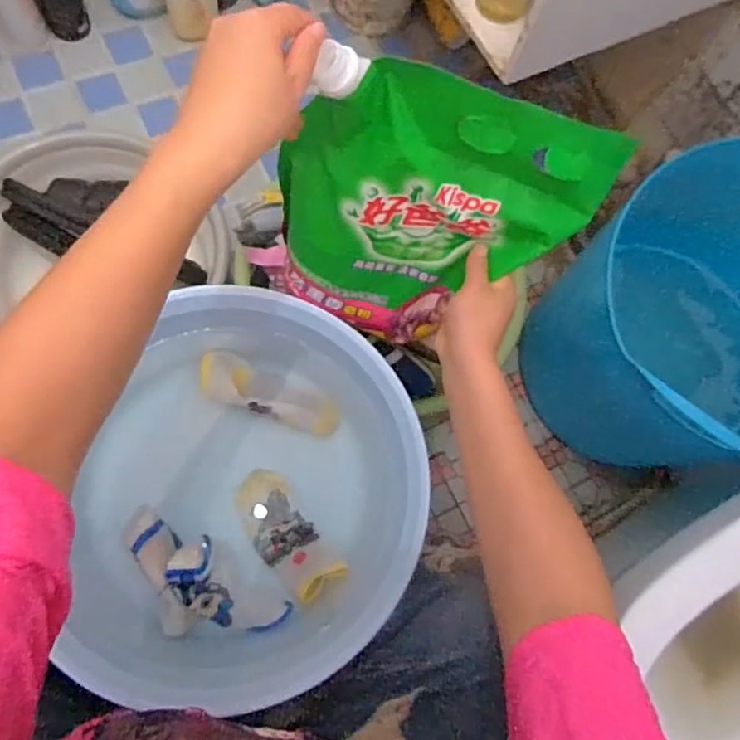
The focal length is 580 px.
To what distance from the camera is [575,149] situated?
432mm

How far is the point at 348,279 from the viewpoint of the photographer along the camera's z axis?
1.853 ft

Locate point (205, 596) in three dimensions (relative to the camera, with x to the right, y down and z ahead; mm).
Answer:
(-165, 227, 583)

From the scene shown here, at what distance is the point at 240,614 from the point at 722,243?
915 millimetres

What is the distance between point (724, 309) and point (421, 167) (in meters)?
0.74

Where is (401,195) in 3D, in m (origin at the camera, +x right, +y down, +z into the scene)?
(0.026, -0.143, 0.475)

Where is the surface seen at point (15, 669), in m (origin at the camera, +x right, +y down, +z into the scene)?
(-0.142, 0.120, 0.233)

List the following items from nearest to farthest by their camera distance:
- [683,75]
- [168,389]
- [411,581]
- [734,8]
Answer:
[411,581] < [168,389] < [734,8] < [683,75]

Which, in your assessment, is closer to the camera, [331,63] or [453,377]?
[331,63]

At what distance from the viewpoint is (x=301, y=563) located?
25.27 inches

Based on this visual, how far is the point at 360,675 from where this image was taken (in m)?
0.51

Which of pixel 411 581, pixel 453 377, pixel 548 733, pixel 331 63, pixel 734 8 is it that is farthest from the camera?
pixel 734 8

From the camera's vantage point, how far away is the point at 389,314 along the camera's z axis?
60.6 centimetres

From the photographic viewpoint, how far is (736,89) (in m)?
0.91

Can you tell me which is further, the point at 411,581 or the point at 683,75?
the point at 683,75

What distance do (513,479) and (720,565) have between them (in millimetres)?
541

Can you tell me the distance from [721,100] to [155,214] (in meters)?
1.00

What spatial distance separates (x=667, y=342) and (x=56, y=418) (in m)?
0.98

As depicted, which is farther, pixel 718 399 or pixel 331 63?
pixel 718 399

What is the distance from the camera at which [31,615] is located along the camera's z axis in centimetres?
24.7

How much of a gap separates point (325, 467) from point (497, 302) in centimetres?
29.8

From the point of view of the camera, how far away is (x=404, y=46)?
1.11 m

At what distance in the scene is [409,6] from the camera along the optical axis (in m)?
1.09
